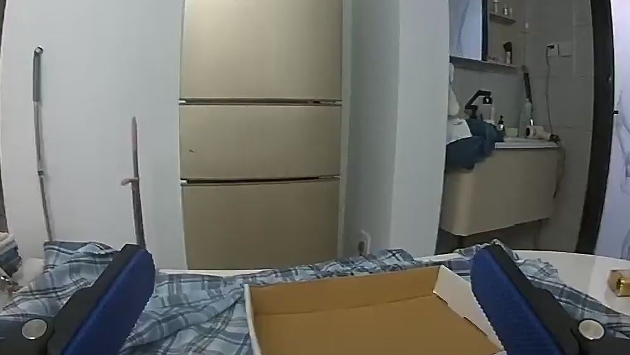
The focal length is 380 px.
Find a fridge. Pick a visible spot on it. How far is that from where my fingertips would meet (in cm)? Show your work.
Where the fingertips would meet: at (313, 235), depth ≈ 13.1 cm
Fridge: at (260, 58), depth ≈ 115.7 cm
Ahead = object depth − fingertip depth = 115.7 − 13.1 = 102.6 cm
Right of the fingertips ≈ -16.6 cm
Down from the fingertips ≈ -27.7 cm
Straight-line distance = √(ahead² + right² + down²) = √(102.6² + (-16.6)² + (-27.7)²) = 107.6 cm
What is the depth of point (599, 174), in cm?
164.3
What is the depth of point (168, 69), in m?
1.53
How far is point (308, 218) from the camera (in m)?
1.25
